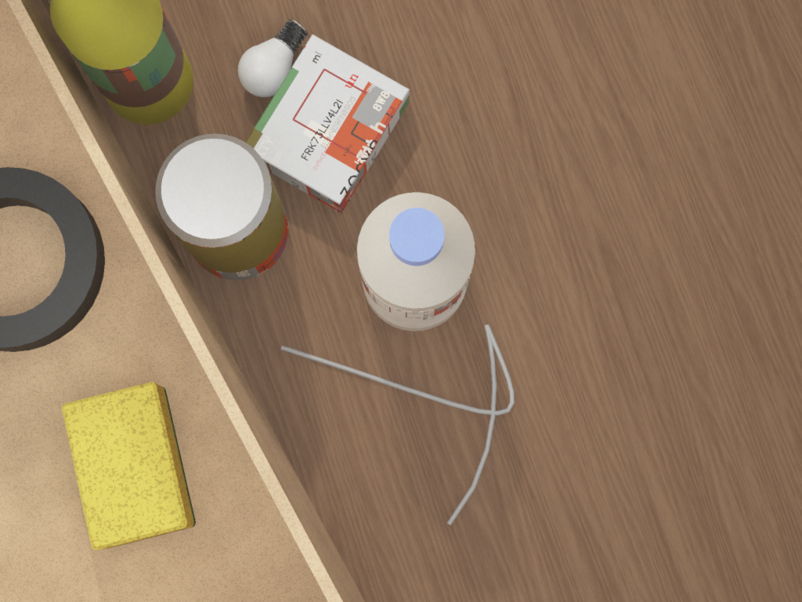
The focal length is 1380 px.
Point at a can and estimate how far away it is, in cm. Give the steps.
Pixel: (222, 206)
Edge pixels: (182, 242), (267, 170)
Span in pixels = √((267 - 182)² + (242 - 170)²) = 111 px
True span ≈ 6.3 cm
Distance = focal length · true span / span in pixels = 1380 · 6.3 / 111 = 78.3 cm
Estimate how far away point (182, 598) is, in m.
0.86
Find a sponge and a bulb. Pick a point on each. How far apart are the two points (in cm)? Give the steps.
Sponge: pixel (128, 466), depth ≈ 83.5 cm
Bulb: pixel (270, 60), depth ≈ 88.0 cm
Offset in the image plane ≈ 26.7 cm
Depth offset = 88.0 - 83.5 = 4.5 cm
Total distance = √(offset in the image plane² + depth offset²) = √(26.7² + 4.5²) = 27.1 cm
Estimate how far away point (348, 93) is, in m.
0.88
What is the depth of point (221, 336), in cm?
87.7
